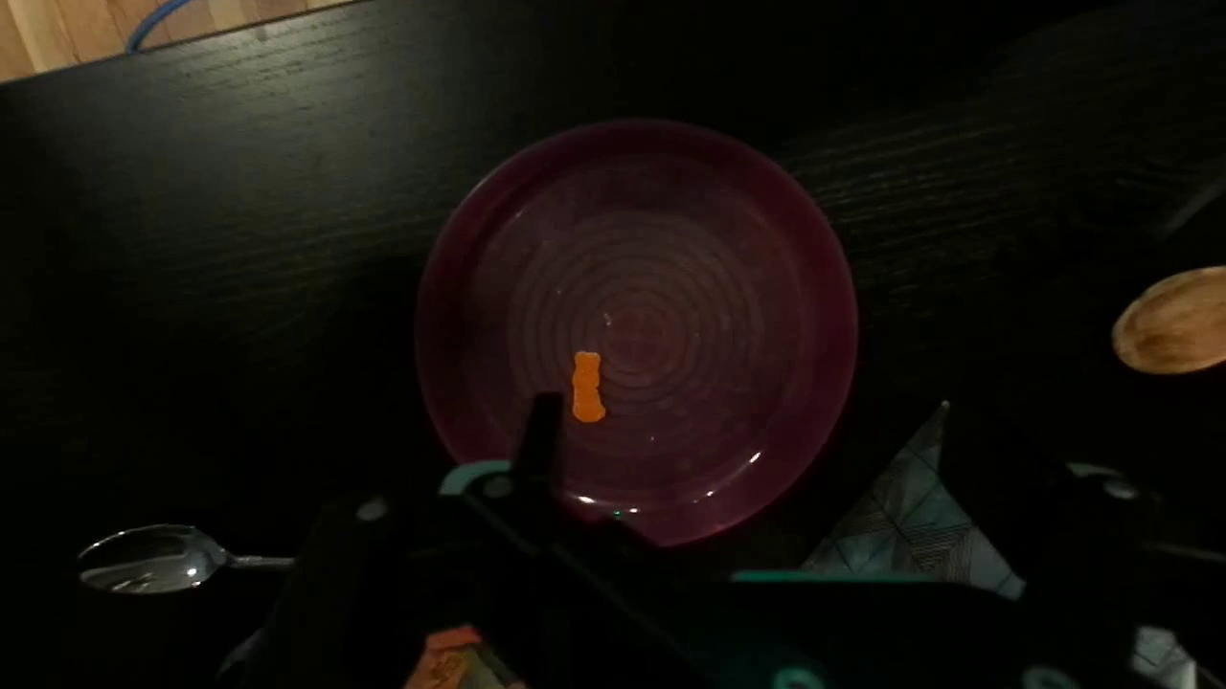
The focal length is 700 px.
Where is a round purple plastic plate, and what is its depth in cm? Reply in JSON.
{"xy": [818, 316], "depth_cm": 30.6}
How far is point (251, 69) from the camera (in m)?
0.282
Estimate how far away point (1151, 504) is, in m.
0.111
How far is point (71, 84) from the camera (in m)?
0.281
